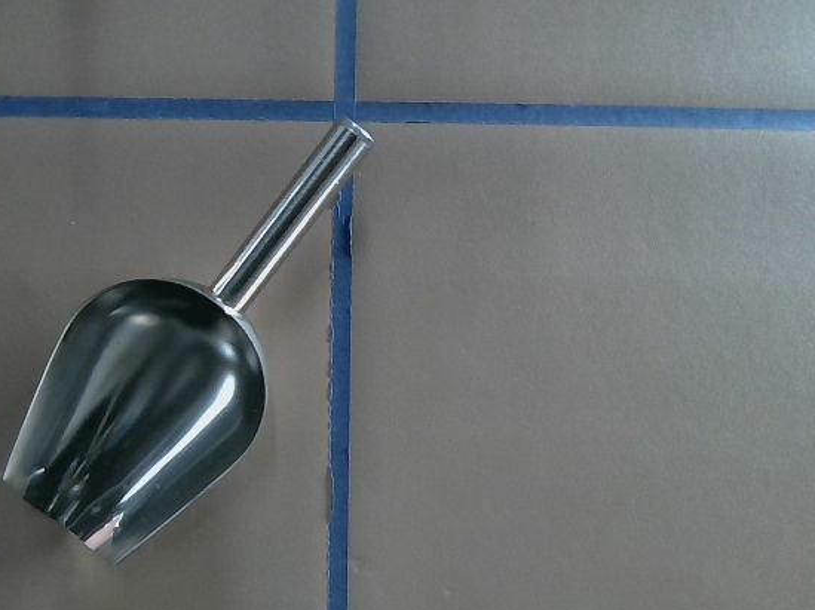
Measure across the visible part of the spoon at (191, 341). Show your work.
Actual span ≈ 22.9 cm
Endpoints: (58, 520), (353, 124)
Apparent span = √((353 - 58)² + (520 - 124)²) = 494 px
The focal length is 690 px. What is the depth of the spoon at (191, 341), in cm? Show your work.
Depth = focal length × actual span / apparent span = 690 × 22.9 / 494 = 32.0 cm
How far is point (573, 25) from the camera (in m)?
0.339
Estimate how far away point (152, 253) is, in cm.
34.3
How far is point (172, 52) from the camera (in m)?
0.337
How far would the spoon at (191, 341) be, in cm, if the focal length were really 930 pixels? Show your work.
Depth = focal length × actual span / apparent span = 930 × 22.9 / 494 = 43.1 cm
